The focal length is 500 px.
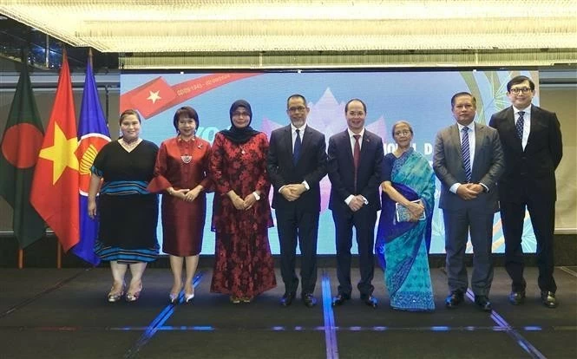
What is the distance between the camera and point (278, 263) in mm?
5000

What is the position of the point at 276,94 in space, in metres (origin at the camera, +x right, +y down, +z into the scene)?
(-0.12, -0.84, 4.89)

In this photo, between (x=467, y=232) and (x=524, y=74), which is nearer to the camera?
(x=467, y=232)

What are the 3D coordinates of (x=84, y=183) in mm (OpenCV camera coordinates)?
(-1740, 33, 4238)

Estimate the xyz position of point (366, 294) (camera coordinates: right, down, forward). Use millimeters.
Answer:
(541, 797, 3441)

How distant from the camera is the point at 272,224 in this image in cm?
364

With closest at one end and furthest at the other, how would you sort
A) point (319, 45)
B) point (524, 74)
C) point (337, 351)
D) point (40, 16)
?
point (337, 351) < point (40, 16) < point (319, 45) < point (524, 74)

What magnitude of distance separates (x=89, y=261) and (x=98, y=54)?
2.05 meters

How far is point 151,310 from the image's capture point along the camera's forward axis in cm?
333

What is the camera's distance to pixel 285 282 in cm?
353

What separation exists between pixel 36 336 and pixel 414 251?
2.36 meters

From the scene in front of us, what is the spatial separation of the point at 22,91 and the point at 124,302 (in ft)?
7.27

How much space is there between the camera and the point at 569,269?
4793 millimetres

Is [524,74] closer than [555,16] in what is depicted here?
No

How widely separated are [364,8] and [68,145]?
2793mm

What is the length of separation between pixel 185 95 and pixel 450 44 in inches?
98.7

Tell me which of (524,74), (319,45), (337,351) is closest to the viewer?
(337,351)

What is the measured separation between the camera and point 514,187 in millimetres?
3438

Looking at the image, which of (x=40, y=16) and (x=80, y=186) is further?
(x=80, y=186)

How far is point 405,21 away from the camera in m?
3.51

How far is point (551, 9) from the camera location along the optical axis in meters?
3.17

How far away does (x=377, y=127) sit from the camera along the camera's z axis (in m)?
4.88

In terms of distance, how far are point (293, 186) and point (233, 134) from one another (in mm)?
575
